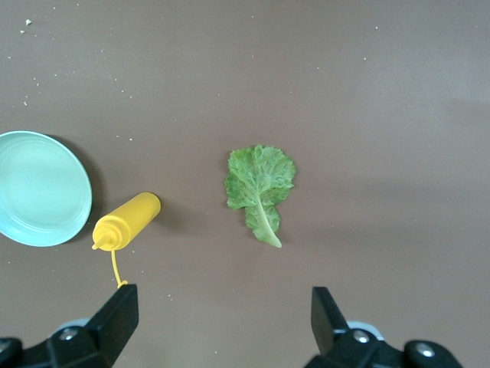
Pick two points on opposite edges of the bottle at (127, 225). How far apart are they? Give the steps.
Real size ≈ 4.5 cm
Edges: (112, 210), (136, 234)
Size in pixels = √((136 - 112)² + (234 - 210)²) = 34 px
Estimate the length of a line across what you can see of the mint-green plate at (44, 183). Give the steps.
Real size ≈ 19.4 cm
Edges: (45, 136), (45, 246)
Size in pixels = 246 - 136 = 110 px
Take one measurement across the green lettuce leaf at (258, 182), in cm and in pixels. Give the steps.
Real size ≈ 14.0 cm
Edges: (249, 228), (266, 146)
Size in pixels = √((266 - 249)² + (228 - 146)²) = 84 px
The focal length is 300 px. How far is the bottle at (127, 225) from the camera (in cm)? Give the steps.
Depth = focal length · real size / size in pixels = 300 · 4.5 / 34 = 39.7 cm
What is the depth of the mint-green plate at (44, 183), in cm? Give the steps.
Depth = focal length · real size / size in pixels = 300 · 19.4 / 110 = 52.9 cm
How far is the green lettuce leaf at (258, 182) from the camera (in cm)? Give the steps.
Depth = focal length · real size / size in pixels = 300 · 14.0 / 84 = 50.0 cm
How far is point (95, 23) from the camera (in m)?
0.453
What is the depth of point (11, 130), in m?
0.494
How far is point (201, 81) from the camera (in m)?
0.469
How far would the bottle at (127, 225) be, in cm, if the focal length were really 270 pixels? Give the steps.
Depth = focal length · real size / size in pixels = 270 · 4.5 / 34 = 35.7 cm
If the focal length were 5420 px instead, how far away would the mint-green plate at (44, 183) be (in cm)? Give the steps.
Depth = focal length · real size / size in pixels = 5420 · 19.4 / 110 = 955.9 cm
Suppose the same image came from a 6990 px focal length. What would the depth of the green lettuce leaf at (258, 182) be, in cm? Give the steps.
Depth = focal length · real size / size in pixels = 6990 · 14.0 / 84 = 1165.0 cm
